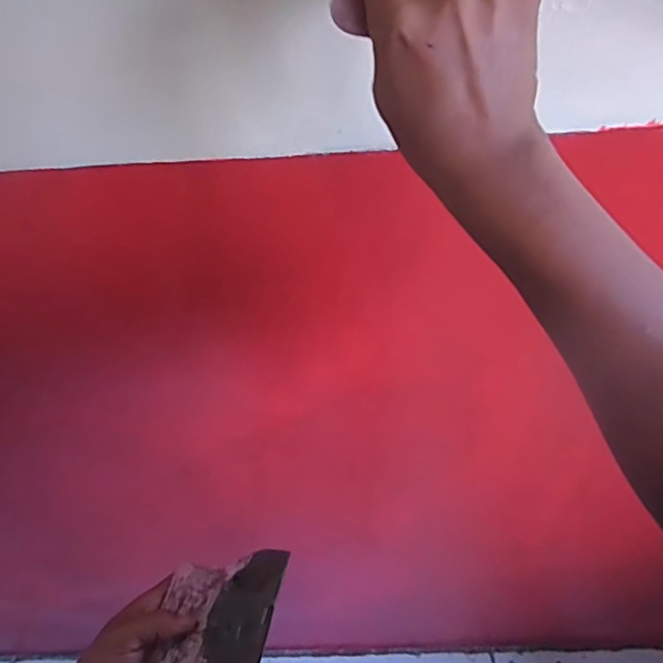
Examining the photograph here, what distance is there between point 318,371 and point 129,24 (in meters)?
0.437

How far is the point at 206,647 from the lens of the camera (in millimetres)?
407

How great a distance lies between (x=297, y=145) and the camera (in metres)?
0.456

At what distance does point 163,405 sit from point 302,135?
17.59 inches

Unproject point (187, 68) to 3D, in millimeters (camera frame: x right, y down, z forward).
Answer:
(-110, -200, 406)

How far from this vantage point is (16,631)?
5.737 ft

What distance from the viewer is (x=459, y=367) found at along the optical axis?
66.8 centimetres

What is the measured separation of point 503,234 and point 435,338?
365mm

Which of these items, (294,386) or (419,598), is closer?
(294,386)

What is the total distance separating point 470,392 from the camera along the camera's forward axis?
27.97 inches

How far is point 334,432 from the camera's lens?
79.4cm

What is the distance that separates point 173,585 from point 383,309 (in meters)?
0.341

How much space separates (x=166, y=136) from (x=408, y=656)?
136.1cm

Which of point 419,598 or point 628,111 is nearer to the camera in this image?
point 628,111

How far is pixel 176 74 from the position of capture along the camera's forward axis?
16.08 inches

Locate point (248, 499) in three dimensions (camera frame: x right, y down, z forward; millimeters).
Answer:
(-132, 260, 872)

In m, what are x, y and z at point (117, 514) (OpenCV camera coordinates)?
(-0.356, 0.302, 0.906)

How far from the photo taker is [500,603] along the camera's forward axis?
1.251 metres

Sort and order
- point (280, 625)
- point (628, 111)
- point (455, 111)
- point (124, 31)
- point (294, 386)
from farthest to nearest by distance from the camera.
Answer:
point (280, 625), point (294, 386), point (628, 111), point (124, 31), point (455, 111)

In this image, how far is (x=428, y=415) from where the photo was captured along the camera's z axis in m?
0.758

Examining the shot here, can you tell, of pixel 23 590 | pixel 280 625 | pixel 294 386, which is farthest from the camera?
pixel 23 590

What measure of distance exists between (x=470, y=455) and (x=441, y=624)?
72.9 centimetres

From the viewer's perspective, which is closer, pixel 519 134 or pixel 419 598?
pixel 519 134
